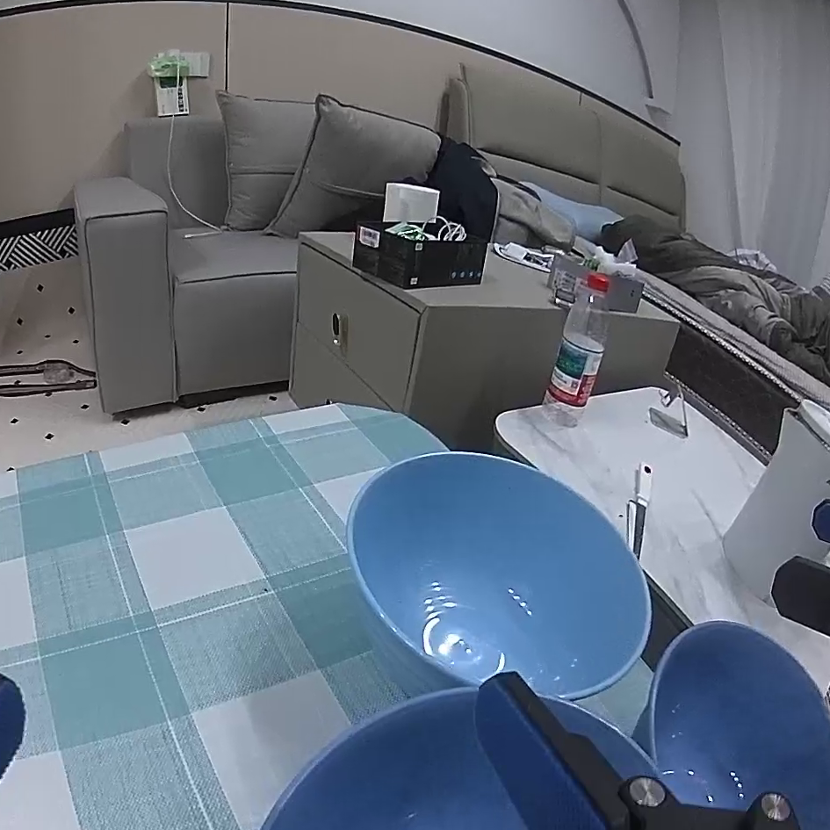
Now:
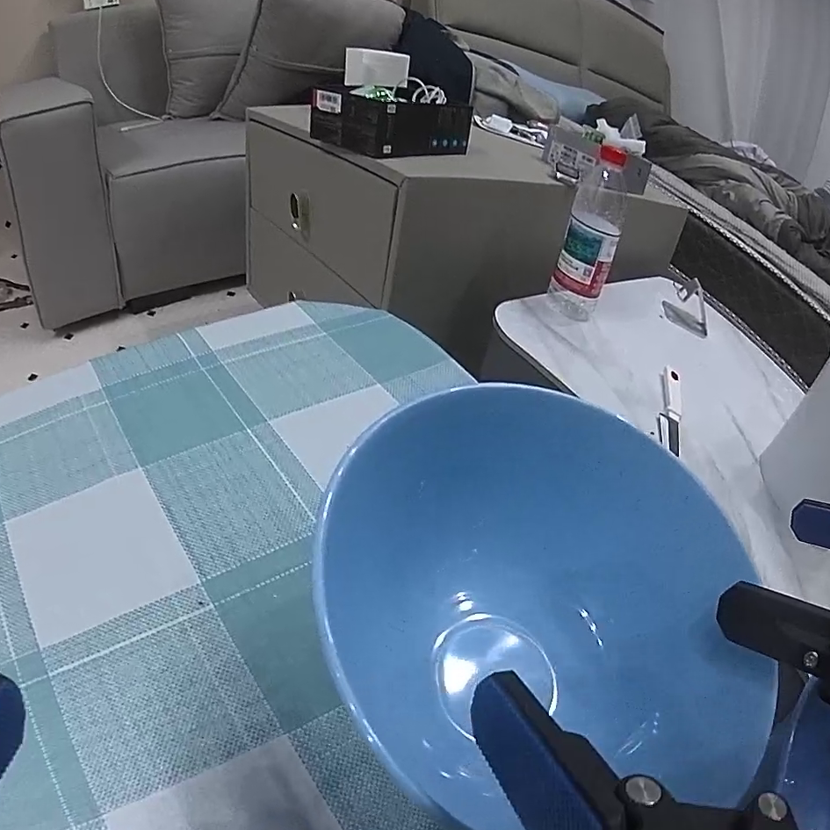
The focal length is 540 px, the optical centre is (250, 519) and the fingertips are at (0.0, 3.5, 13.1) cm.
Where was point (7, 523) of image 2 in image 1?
[126, 532]
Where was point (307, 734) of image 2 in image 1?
[334, 670]
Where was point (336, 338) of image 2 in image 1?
[365, 432]
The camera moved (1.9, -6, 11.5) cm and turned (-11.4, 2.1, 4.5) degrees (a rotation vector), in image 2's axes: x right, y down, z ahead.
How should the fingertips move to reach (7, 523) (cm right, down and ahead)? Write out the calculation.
In image 1: (126, 532)
Lens distortion: too large to triangulate
Depth by eye ≈ 25.4 cm
Right of the camera ≈ -12.3 cm
Down from the camera ≈ 0.2 cm
Offset = (right, down, depth) - fingertips = (-12.3, 0.2, 25.4) - (0.0, 3.5, 13.1) = (-12.3, -3.3, 12.3) cm
If I closed now, would that point be between the fingertips? no
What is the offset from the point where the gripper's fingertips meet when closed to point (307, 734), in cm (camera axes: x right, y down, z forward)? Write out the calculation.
In image 1: (334, 670)
Lens distortion: small
Corrected for the turn = (334, 670) rotated by (11.4, -2.1, -4.5) degrees = (318, 553)
Shift in y = 553 - 734 = -181 px
Pixels from centre = 553 - 519 = 34 px
Depth = (focal length · move down - pixels from centre · move ahead) / shift = (540 · (-6) - 34 · 11.5) / (-181) = (-3240 - 391) / (-181) = -3631 / (-181) = 20.1 cm
Right of the camera ≈ 2.3 cm
Down from the camera ≈ 8.5 cm
Offset = (right, down, depth) - fingertips = (2.3, 8.5, 20.1) - (0.0, 3.5, 13.1) = (2.3, 5.0, 7.0) cm
If I closed now, would that point be between the fingertips? no
